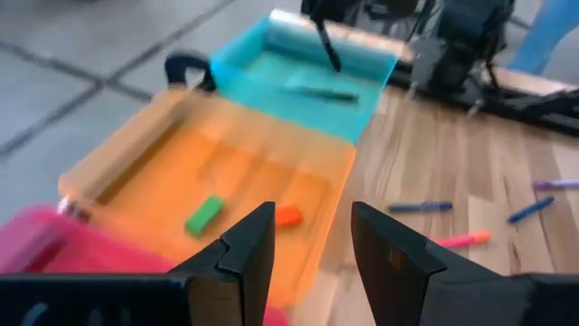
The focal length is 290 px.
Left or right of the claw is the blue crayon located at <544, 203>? right
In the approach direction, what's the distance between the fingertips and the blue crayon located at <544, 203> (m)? ~0.245 meters
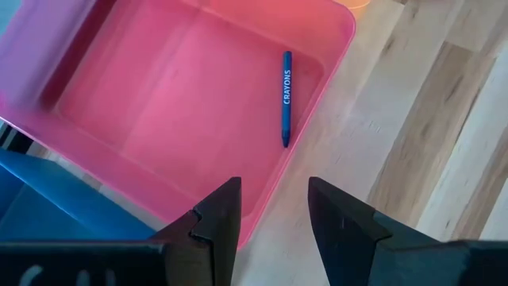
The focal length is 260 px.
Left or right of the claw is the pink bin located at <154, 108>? left
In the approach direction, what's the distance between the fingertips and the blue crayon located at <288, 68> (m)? ~0.144 meters
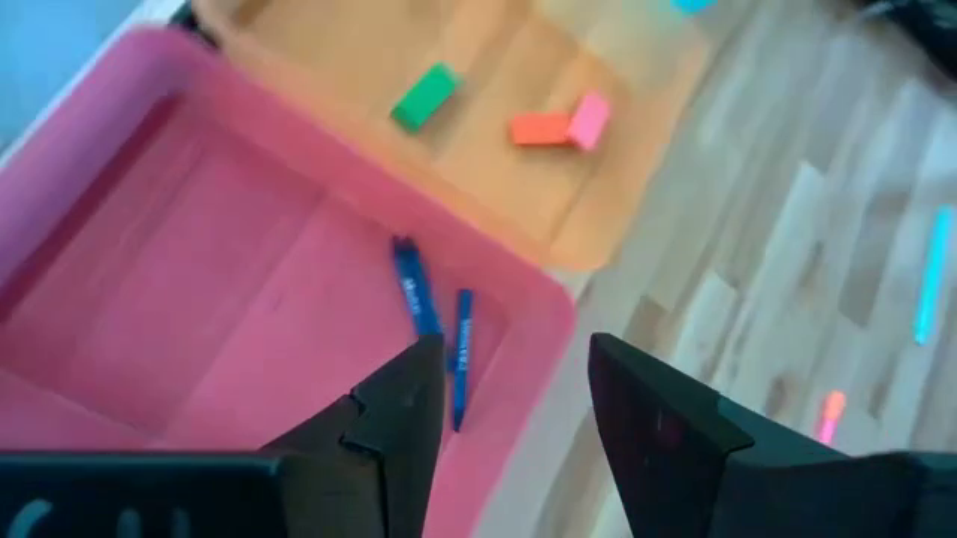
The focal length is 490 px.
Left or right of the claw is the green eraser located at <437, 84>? left
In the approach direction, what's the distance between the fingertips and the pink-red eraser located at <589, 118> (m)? ~0.262 meters
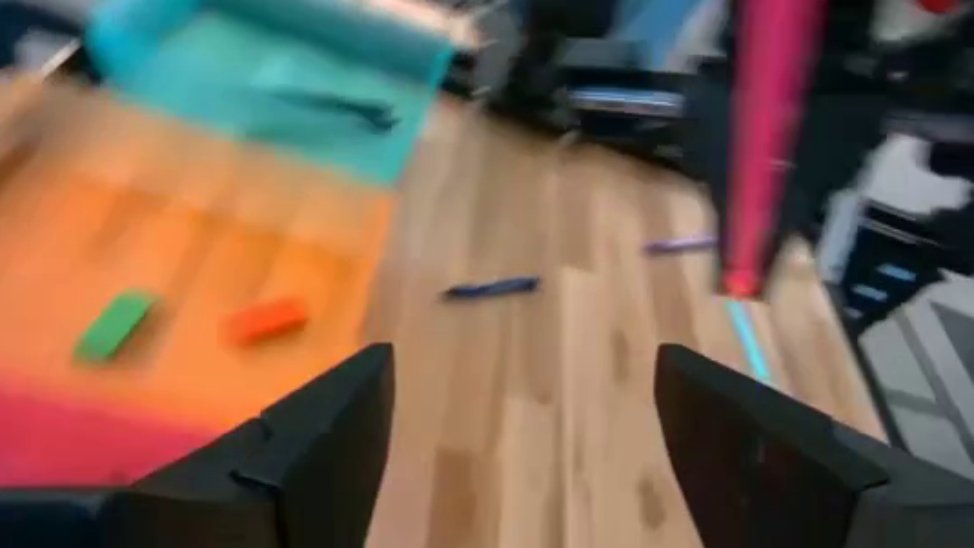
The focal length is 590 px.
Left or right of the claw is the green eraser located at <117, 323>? left
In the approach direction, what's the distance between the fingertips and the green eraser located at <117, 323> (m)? ~0.214 meters
